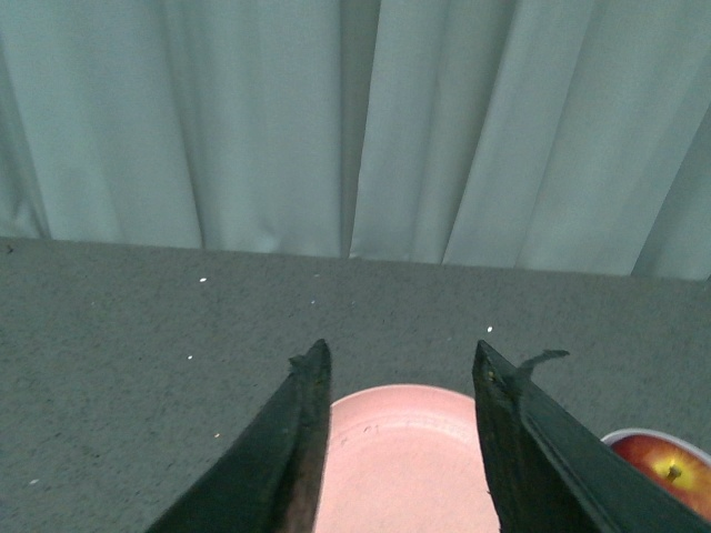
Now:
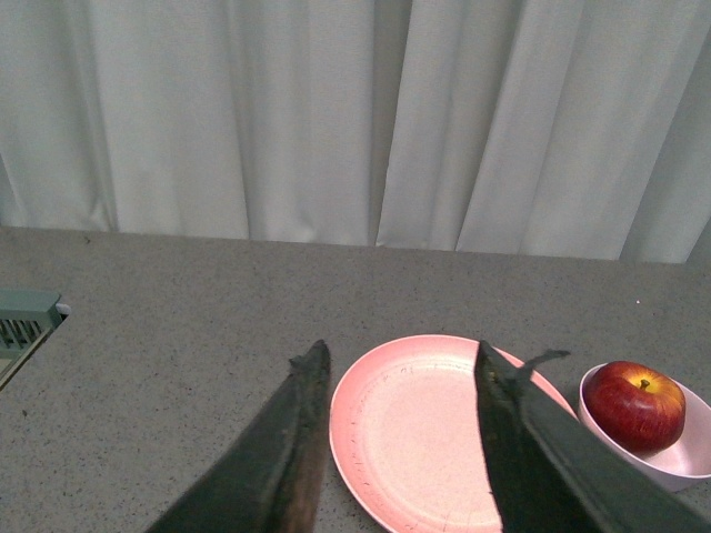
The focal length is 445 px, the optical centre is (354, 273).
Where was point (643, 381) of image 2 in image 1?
[673, 468]
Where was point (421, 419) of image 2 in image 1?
[384, 503]
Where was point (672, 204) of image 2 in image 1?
[697, 213]
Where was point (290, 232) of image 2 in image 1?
[250, 241]
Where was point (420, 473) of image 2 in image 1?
out of view
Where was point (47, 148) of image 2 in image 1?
out of view
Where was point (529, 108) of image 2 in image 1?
[531, 98]
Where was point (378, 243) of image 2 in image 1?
[351, 254]
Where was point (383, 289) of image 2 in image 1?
[353, 314]
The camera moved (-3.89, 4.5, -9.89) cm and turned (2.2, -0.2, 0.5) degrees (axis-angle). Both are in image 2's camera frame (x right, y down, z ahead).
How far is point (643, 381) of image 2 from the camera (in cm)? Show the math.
In image 1: (673, 468)
Lens distortion: small
With the camera's turn undone = (673, 468) rotated by (-2.2, 0.2, -0.5) degrees = (683, 486)
Shift in y = 486 - 381 = 105 px
Pixels from centre = 486 - 273 = 213 px
Depth = (focal length * move down - pixels from centre * move ahead) / shift = (445 * 4.5 - 213 * (-9.89)) / 105 = (2002.5 - (-2106.57)) / 105 = 4109.07 / 105 = 39.1 cm
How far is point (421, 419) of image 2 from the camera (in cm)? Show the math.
In image 1: (384, 503)
Lens distortion: small
With the camera's turn undone = (384, 503) rotated by (-2.2, 0.2, -0.5) degrees = (388, 525)
Shift in y = 525 - 419 = 106 px
Pixels from centre = 525 - 273 = 252 px
Depth = (focal length * move down - pixels from centre * move ahead) / shift = (445 * 4.5 - 252 * (-9.89)) / 106 = (2002.5 - (-2492.28)) / 106 = 4494.78 / 106 = 42.4 cm
